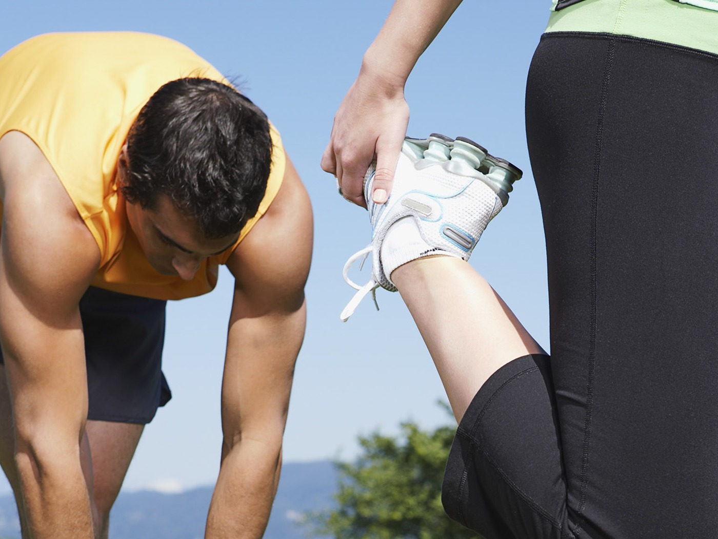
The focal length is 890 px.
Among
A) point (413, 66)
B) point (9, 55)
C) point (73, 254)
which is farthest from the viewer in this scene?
point (9, 55)

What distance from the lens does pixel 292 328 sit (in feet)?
8.67

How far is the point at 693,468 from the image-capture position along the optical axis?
1.18 m

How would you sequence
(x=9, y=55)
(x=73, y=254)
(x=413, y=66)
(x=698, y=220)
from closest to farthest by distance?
(x=698, y=220) → (x=413, y=66) → (x=73, y=254) → (x=9, y=55)

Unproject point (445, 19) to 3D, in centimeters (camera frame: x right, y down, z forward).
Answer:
(14, -40, 143)

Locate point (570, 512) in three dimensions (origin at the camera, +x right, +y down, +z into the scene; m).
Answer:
(0.29, 0.33, 1.22)

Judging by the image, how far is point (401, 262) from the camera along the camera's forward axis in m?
1.45

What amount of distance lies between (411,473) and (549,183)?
1451cm

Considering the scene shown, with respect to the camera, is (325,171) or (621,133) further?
(325,171)

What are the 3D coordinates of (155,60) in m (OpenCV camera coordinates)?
(-0.57, -0.58, 2.48)

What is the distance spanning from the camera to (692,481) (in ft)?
3.86

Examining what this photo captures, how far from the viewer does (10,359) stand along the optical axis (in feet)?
7.56

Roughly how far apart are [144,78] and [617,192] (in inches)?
61.2

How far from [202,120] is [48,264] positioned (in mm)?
525

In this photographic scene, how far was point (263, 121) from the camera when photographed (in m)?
2.37

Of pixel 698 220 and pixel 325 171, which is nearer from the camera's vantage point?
pixel 698 220

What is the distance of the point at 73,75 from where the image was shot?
2358mm

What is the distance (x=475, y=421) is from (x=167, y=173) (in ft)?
4.03

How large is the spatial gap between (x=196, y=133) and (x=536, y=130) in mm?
1157

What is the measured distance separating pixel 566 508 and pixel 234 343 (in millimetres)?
1535

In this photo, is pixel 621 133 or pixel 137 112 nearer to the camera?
pixel 621 133

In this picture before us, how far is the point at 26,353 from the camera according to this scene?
7.39ft

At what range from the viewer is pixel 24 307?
223 cm
